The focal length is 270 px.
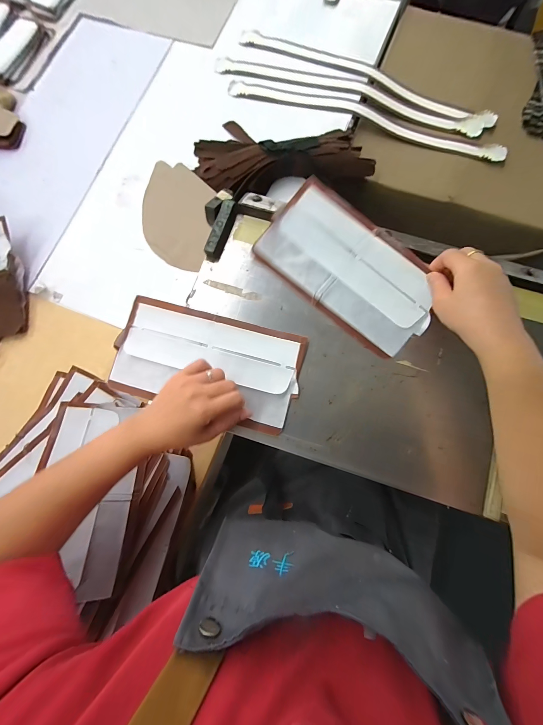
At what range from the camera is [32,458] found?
1.168 feet

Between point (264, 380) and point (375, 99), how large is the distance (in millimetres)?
651

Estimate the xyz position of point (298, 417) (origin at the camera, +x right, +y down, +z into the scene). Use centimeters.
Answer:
(3.2, 6.5, 32.3)

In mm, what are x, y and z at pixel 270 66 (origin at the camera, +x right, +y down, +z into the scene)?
(-3, -646, 592)

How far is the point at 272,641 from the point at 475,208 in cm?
71.1

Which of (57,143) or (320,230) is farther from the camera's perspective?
(57,143)

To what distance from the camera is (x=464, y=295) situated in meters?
0.264

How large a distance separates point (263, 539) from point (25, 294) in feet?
1.985

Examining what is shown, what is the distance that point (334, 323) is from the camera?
34.1cm

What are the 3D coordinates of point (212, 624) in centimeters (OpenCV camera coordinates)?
(-4.0, 17.7, 18.3)

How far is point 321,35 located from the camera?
0.604 meters

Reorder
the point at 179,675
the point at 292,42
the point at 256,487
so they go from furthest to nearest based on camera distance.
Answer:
the point at 292,42 → the point at 256,487 → the point at 179,675

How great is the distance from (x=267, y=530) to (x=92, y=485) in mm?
179

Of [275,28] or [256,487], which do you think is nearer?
[256,487]

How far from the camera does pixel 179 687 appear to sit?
0.155 metres

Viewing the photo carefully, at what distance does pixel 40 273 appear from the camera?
0.534 metres

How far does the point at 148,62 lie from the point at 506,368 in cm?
89.3

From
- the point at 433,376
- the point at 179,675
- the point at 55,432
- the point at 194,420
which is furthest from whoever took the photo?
the point at 55,432

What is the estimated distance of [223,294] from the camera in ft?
1.175

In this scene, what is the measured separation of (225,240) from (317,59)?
58.2cm

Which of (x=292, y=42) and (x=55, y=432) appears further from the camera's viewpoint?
(x=292, y=42)

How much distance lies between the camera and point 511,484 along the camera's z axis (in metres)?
0.249

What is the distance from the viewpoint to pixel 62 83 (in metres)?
0.596
